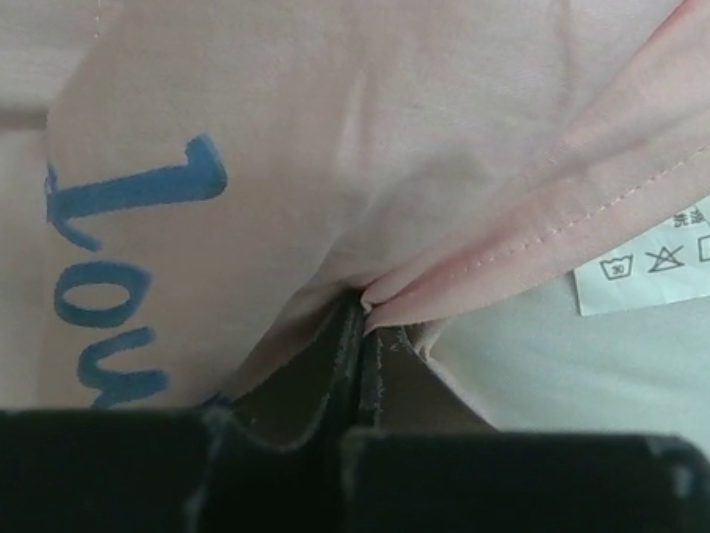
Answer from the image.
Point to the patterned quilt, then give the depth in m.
not in the image
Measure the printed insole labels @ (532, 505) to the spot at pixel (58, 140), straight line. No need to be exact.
not in frame
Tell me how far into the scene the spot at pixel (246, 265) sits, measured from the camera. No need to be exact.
0.12 m
